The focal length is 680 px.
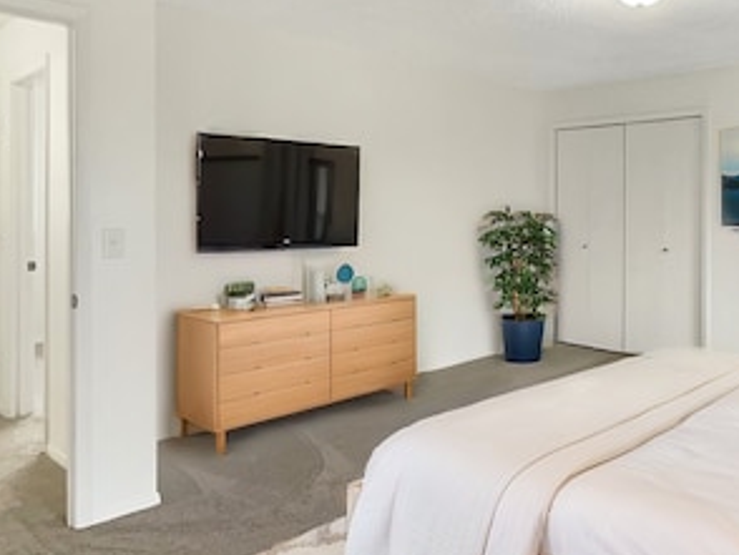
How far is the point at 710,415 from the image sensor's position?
2.26m

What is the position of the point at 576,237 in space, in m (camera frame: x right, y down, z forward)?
(1.90, -0.37, 5.95)

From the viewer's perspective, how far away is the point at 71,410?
3.12 metres

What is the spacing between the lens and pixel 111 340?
3.18 m

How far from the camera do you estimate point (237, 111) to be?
438cm

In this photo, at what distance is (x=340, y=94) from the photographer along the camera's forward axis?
15.8 ft

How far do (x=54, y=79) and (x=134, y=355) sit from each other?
5.22ft

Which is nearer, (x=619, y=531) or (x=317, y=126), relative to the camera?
(x=619, y=531)

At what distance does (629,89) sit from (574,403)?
3.84 meters

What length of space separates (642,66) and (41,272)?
4.18m

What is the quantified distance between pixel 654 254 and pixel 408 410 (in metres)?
2.48

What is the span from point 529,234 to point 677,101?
166cm

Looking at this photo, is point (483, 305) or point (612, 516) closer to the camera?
point (612, 516)

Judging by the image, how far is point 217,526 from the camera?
308cm

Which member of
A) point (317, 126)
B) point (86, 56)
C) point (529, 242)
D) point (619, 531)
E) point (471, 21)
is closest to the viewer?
point (619, 531)

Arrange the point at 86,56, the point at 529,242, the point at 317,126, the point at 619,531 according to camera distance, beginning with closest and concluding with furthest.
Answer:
the point at 619,531, the point at 86,56, the point at 317,126, the point at 529,242

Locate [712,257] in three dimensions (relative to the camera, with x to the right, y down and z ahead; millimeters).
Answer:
(2668, -145, 4869)

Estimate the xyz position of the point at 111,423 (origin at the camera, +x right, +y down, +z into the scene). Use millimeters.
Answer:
(-986, 571, 3204)

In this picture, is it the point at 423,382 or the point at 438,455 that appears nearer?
the point at 438,455

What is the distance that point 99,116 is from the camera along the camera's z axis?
120 inches

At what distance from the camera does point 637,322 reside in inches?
219

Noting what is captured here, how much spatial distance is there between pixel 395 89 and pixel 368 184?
0.76 metres

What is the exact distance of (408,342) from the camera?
4732 mm
